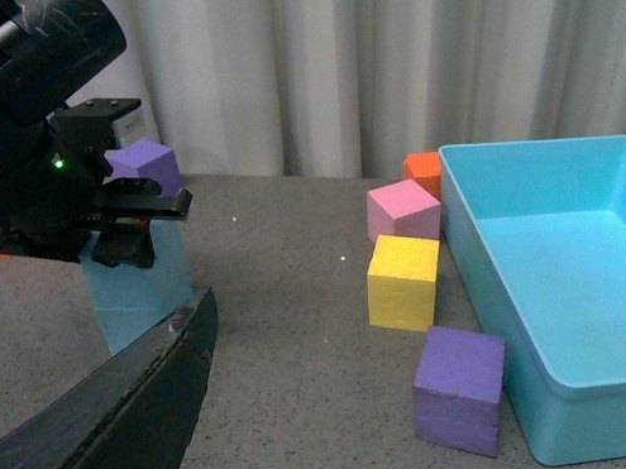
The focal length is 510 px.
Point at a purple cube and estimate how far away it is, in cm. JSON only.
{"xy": [460, 372], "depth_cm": 35.0}
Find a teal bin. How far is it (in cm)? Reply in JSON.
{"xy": [558, 226], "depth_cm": 60.5}
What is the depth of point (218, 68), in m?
0.637
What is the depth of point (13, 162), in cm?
27.1
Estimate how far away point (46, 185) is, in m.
0.293
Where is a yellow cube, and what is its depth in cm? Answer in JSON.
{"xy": [401, 277], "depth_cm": 43.2}
